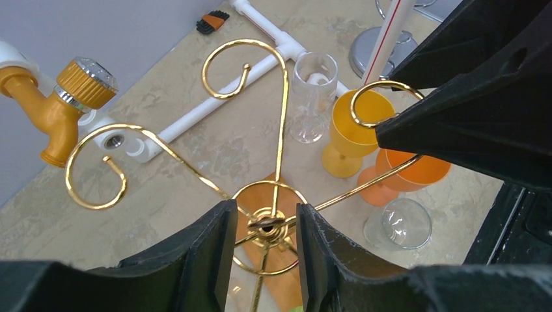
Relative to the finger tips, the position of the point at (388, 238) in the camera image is lower.
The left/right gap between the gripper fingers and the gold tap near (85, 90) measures 15 centimeters to the left.
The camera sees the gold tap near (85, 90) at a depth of 22 centimeters.
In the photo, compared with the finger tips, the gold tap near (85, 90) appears higher.
